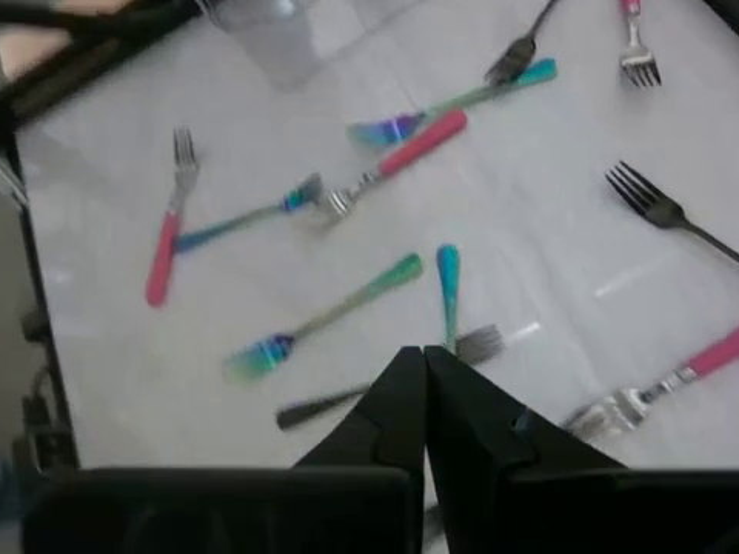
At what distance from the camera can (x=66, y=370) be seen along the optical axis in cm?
52.1

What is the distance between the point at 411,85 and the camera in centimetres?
50.0

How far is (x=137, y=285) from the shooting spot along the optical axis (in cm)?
52.7

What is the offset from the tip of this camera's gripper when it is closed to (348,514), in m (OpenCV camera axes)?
(-0.012, -0.002, -0.074)

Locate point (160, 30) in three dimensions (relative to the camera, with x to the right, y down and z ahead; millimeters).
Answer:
(-257, -305, 612)

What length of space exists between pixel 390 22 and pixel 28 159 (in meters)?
0.482

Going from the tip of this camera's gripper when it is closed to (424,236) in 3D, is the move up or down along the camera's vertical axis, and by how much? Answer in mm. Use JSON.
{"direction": "up", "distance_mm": 56}

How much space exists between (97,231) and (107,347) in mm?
137

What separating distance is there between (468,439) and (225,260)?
0.465 m

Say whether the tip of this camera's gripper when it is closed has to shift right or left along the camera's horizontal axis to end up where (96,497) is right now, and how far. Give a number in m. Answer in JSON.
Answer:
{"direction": "left", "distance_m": 0.030}

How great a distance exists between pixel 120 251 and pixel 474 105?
0.405m

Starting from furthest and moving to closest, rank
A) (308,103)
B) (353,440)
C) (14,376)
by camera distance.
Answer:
(14,376) > (308,103) > (353,440)

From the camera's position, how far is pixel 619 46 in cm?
45.0

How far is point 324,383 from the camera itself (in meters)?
0.442

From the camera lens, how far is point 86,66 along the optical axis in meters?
0.625

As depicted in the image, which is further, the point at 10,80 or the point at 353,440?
the point at 10,80

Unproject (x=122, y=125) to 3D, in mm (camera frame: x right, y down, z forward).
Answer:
(-298, -183, 598)

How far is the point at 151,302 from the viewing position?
514 millimetres

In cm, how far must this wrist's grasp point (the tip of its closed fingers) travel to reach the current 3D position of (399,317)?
33.1

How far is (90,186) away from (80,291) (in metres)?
0.129

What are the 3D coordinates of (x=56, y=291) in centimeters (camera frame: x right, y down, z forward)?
(-35.2, 1.6, 55.5)

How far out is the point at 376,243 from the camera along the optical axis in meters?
0.465

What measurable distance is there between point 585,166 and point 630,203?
1.97 inches

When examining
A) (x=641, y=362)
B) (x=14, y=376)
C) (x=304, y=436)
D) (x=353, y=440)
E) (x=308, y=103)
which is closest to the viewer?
(x=353, y=440)

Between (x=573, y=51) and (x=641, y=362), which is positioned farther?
(x=573, y=51)

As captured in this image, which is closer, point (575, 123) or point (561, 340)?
point (561, 340)

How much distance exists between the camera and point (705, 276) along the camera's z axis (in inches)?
14.99
